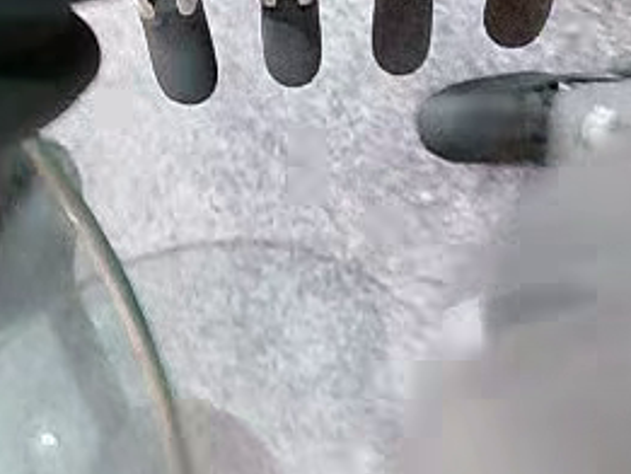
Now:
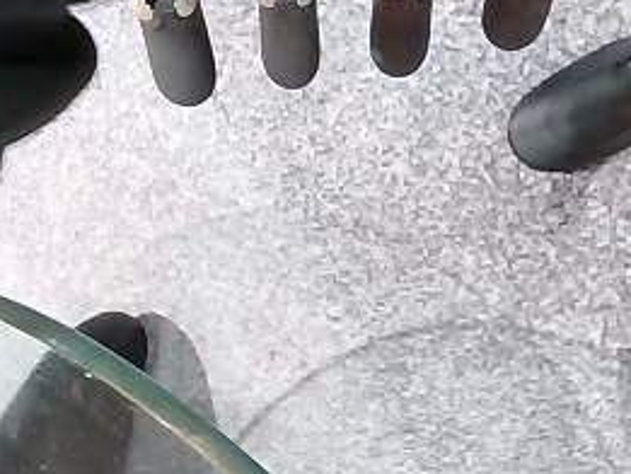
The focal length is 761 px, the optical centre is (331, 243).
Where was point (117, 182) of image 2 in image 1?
hidden
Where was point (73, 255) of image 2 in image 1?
hidden
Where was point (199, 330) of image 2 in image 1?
[93, 173]
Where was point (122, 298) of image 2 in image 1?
hidden
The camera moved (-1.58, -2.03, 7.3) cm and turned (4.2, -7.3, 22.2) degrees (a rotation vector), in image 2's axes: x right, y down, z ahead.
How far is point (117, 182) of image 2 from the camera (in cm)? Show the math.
In image 1: hidden, so can't triangulate
Estimated depth ≈ 69.2 cm
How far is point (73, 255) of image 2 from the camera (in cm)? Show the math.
In image 1: hidden, so can't triangulate
Estimated depth ≈ 72.5 cm
